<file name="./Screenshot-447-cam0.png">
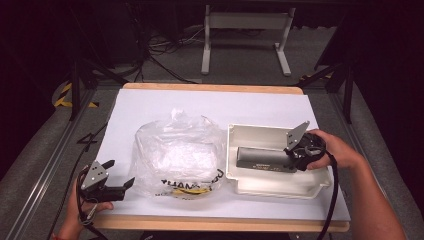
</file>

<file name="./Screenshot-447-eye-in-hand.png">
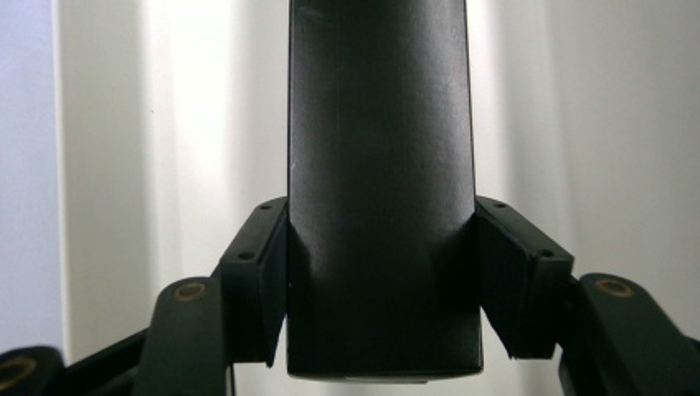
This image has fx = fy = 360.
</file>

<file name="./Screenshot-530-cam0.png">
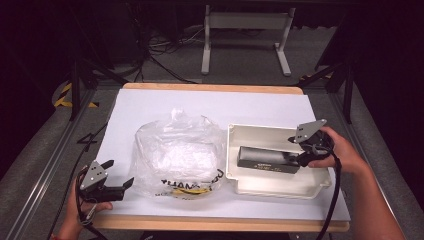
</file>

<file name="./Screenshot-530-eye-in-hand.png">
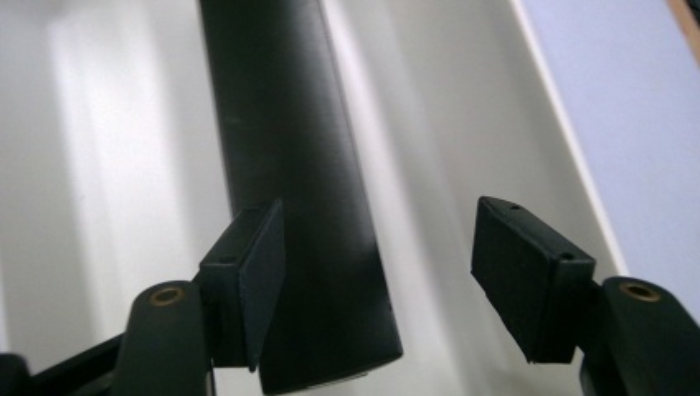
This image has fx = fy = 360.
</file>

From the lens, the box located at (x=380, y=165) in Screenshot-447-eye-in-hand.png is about 0.079m away.
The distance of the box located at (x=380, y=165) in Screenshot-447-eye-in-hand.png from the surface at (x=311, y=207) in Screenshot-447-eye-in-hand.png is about 0.018m.
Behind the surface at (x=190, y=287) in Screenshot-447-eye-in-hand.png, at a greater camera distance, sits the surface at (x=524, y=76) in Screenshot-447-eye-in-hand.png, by 0.100m.
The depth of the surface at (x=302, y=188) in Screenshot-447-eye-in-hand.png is 0.082m.
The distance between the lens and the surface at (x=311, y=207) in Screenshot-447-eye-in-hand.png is 0.082m.
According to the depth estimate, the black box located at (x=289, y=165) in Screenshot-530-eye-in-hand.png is 0.129m from the camera.
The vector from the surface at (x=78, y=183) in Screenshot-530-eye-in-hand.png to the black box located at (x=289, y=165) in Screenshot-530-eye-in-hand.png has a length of 0.107m.
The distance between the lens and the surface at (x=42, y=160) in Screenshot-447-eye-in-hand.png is 0.146m.
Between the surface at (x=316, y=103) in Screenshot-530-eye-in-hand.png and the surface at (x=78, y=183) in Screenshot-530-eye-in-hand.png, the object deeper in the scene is the surface at (x=78, y=183) in Screenshot-530-eye-in-hand.png.
